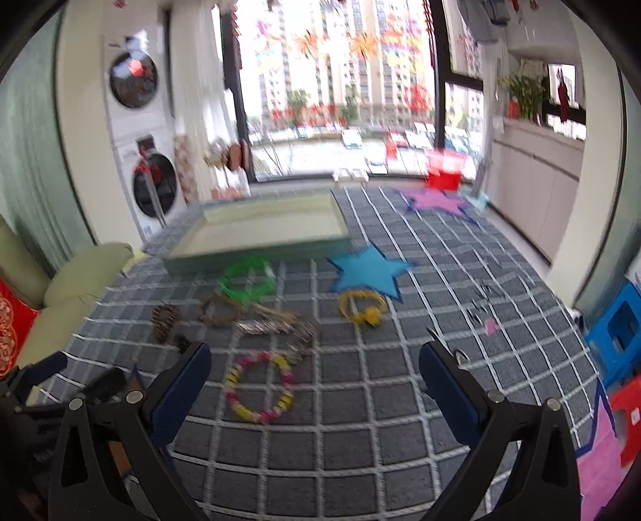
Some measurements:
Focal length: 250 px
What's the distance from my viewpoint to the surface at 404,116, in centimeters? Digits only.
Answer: 170.5
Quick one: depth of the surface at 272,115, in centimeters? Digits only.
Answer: 180.7
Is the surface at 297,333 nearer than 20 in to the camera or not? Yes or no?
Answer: Yes.
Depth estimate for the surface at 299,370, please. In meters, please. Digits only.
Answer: 0.215
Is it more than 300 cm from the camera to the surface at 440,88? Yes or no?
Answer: No.
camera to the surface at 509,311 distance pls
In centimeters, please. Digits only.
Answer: 23.6
